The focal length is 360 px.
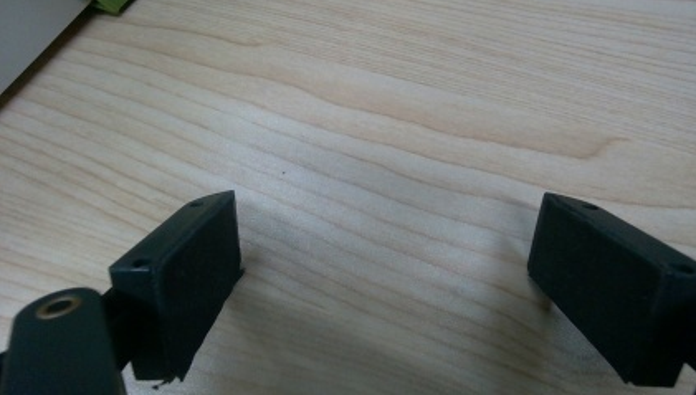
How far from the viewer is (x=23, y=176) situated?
0.376ft

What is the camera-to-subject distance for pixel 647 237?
0.066 metres

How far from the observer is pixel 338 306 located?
0.095 metres

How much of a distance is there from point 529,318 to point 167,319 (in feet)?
0.279

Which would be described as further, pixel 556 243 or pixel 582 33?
pixel 582 33

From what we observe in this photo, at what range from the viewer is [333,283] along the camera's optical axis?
0.322 ft

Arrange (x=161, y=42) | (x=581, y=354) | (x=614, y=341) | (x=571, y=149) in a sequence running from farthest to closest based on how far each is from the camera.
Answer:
(x=161, y=42) > (x=571, y=149) > (x=581, y=354) > (x=614, y=341)

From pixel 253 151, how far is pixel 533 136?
0.306ft

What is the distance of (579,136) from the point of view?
0.393 feet

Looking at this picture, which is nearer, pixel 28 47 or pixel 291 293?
pixel 291 293

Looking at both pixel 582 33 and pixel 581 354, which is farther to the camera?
pixel 582 33

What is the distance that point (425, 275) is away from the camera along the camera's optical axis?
99 millimetres

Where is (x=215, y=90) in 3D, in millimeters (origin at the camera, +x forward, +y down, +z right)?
(131, -39, -48)

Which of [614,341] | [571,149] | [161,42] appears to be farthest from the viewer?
[161,42]

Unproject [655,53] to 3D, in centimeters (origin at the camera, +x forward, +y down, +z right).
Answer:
(13.7, -5.6, 11.9)

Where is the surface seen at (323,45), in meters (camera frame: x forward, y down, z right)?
(0.141, -0.060, -0.010)

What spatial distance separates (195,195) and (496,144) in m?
0.098

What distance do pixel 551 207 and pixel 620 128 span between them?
0.066m

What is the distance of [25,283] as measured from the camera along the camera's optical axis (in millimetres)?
99

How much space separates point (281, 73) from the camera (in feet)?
0.441

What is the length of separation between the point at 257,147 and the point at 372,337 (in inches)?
2.73

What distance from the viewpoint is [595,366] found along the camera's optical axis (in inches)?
3.45

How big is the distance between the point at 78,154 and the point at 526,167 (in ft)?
0.480
